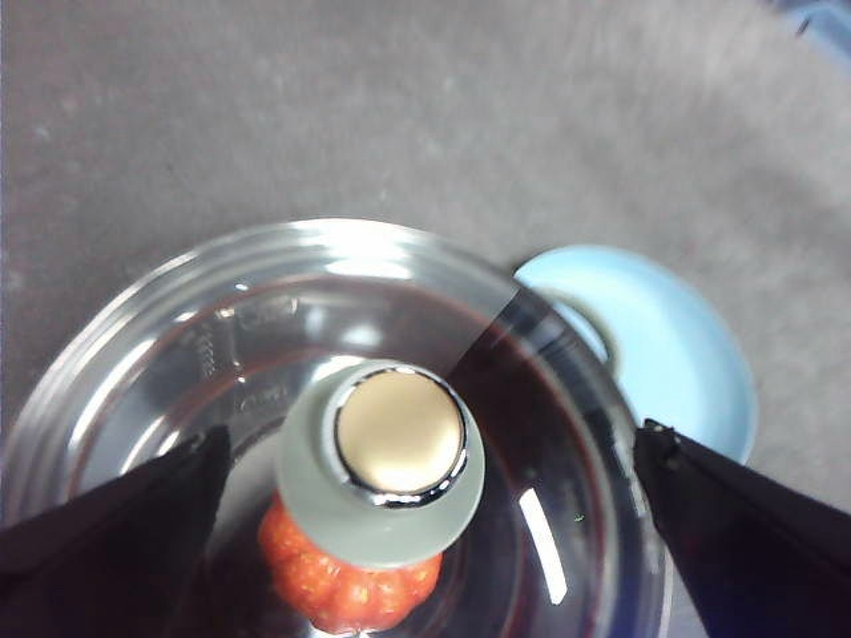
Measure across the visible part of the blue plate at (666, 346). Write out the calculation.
Physical size ≈ 20.1 cm
Opposite edges: (575, 246), (749, 452)
Size in pixels = sqrt((749 - 575)^2 + (452 - 246)^2) = 270 px
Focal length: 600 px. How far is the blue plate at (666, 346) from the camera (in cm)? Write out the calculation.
Depth = focal length * physical size / size in pixels = 600 * 20.1 / 270 = 44.7 cm
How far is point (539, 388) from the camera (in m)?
0.301
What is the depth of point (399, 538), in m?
0.192
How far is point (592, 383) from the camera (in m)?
0.288
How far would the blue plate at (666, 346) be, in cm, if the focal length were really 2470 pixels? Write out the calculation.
Depth = focal length * physical size / size in pixels = 2470 * 20.1 / 270 = 183.9 cm
